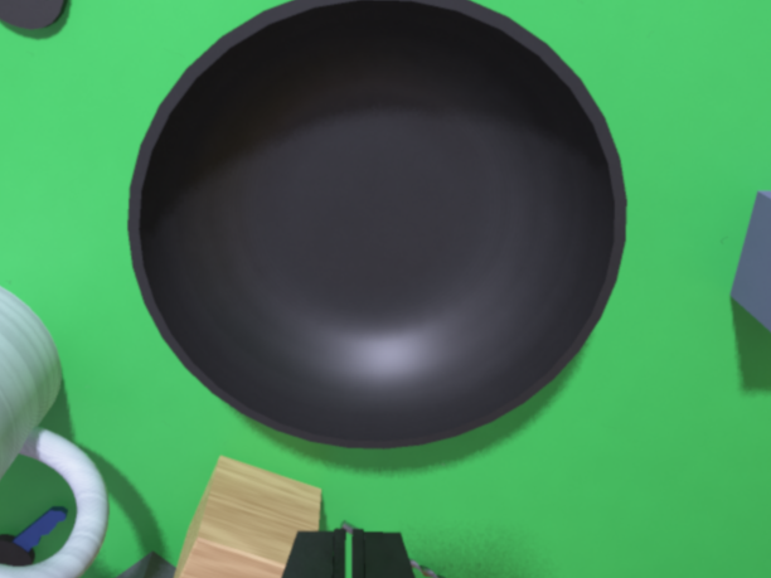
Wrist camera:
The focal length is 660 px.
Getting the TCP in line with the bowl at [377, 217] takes 0.008 metres to the right and 0.005 metres up.
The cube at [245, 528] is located 0.138 metres from the end effector's fingertips.
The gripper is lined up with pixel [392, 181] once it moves 0.012 metres to the right and 0.017 metres up.
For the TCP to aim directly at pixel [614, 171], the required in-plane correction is 0.064 metres to the right and 0.030 metres up.
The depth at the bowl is 0.202 metres.
